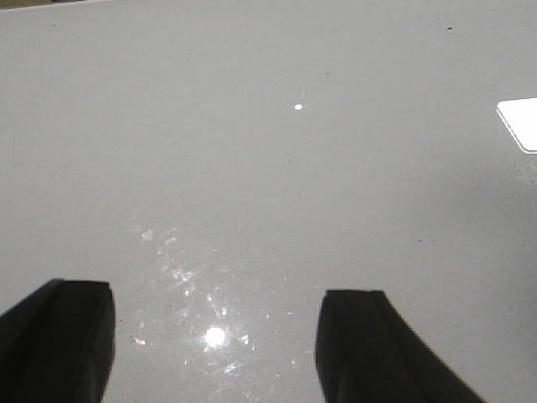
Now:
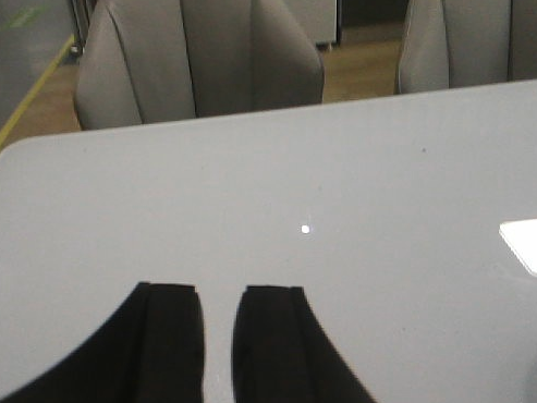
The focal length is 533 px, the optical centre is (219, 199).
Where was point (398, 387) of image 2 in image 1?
[411, 310]
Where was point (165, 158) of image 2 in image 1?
[146, 37]
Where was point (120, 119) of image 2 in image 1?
out of view
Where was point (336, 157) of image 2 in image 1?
[345, 37]
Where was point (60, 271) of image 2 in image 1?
[28, 172]
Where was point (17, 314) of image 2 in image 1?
out of view
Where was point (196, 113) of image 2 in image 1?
out of view
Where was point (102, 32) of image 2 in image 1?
out of view
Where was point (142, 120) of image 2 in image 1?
out of view
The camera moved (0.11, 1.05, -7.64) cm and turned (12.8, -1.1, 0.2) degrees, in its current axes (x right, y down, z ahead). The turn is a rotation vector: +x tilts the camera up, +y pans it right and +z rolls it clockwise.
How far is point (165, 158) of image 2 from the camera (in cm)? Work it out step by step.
Match in image 1: (146, 37)
Lens distortion: small
Without the rotation = (146, 37) rotated by (-12.8, 1.1, -0.2) degrees = (159, 161)
Parallax in x = 159 - 165 = -6 px, too small to triangulate
Estimated depth ≈ 78.6 cm
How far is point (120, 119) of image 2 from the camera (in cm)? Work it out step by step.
Match in image 1: out of view, so can't triangulate
Estimated depth ≈ 107.2 cm
